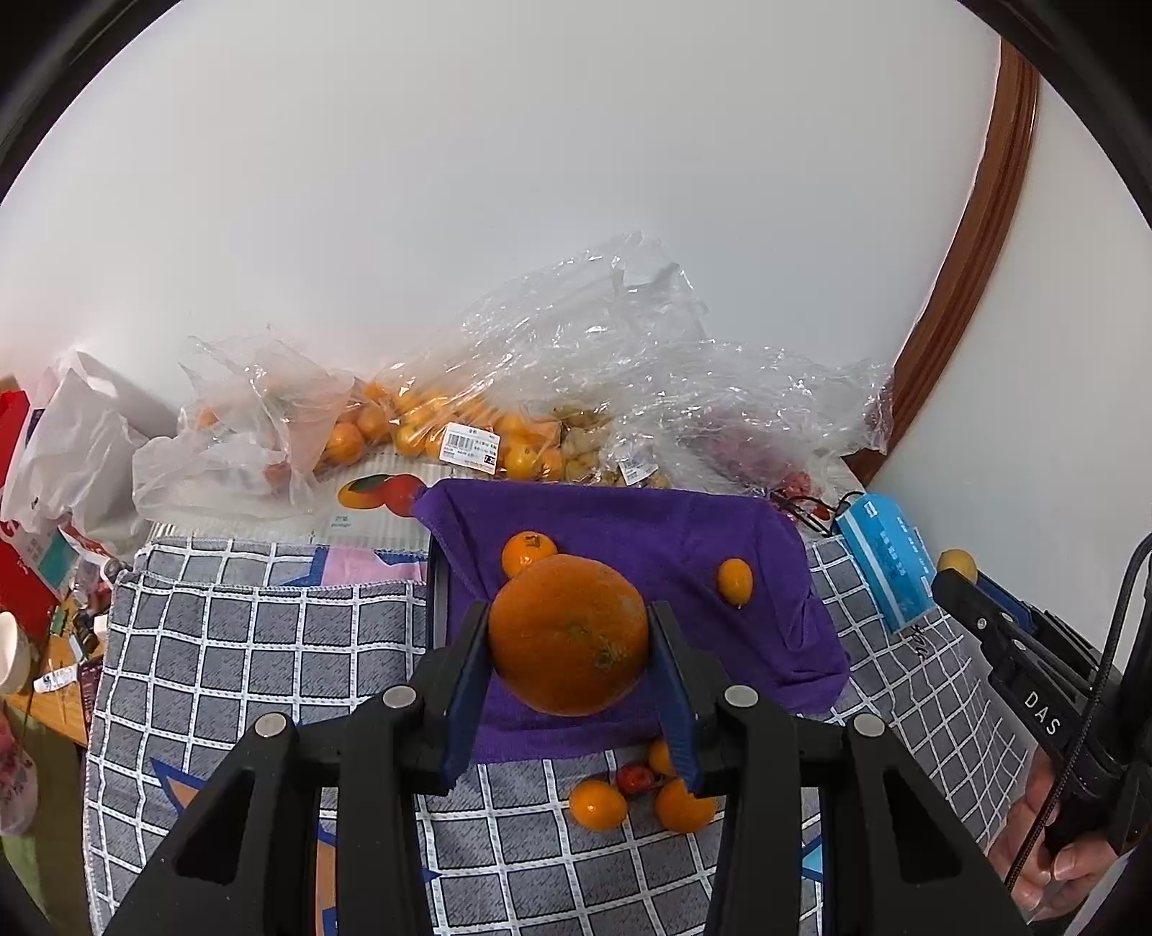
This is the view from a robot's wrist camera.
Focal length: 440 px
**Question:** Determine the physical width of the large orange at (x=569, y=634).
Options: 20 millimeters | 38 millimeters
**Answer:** 38 millimeters

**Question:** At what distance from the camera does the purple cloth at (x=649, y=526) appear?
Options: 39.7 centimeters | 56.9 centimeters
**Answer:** 39.7 centimeters

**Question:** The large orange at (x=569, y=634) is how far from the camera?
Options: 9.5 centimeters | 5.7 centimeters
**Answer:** 9.5 centimeters

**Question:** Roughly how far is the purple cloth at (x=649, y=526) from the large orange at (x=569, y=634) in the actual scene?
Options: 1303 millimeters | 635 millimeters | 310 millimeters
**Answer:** 310 millimeters

